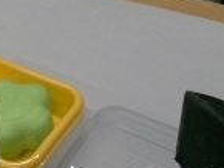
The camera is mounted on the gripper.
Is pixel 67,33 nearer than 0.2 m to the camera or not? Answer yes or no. No
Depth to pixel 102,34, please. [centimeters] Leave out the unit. 38.7
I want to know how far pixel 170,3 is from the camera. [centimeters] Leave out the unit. 46.8
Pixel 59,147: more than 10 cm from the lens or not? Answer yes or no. Yes
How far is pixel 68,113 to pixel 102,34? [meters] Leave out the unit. 0.160
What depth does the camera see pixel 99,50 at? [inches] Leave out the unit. 14.4
